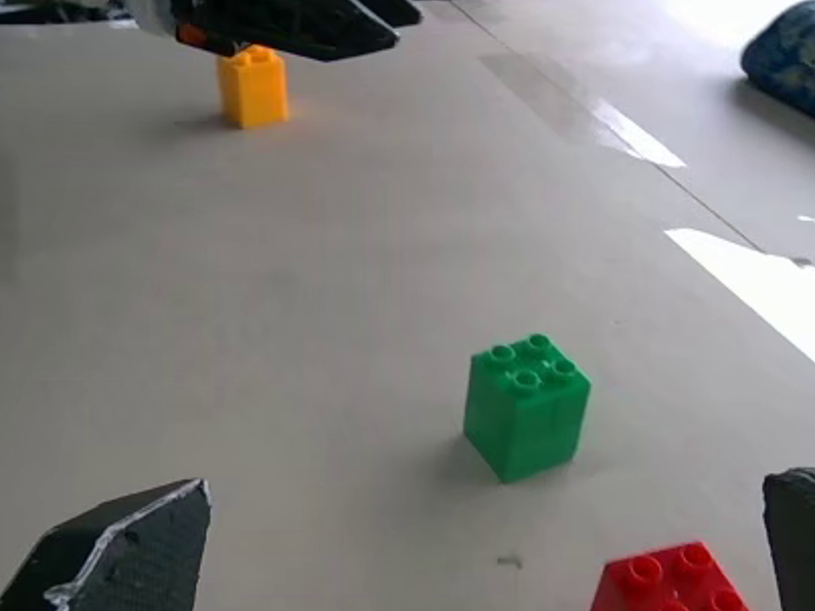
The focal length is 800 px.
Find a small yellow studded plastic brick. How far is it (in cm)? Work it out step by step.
Location: (255, 85)
Endpoints: (220, 89), (286, 85)
Span in the image = √((286 - 220)² + (89 - 85)²) = 66 px
Real span ≈ 3.9 cm
Depth = focal length × real span / span in the image = 800 × 3.9 / 66 = 47.3 cm
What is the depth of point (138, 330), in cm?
33.2
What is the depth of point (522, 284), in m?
0.362
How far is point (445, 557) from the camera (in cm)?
25.2
